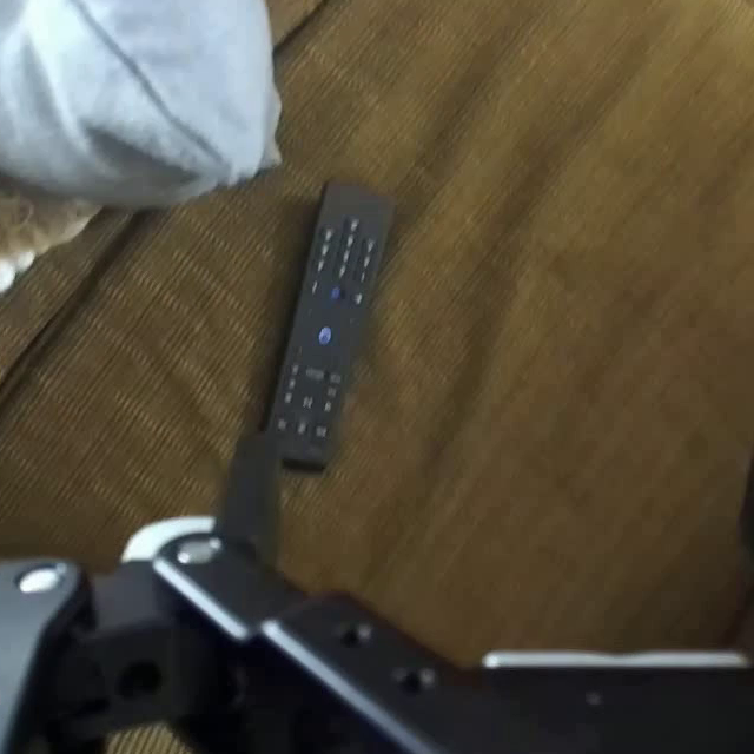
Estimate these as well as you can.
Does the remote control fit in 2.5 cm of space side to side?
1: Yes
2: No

2

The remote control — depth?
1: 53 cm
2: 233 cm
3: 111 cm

1

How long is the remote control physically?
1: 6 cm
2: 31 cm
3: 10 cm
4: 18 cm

4

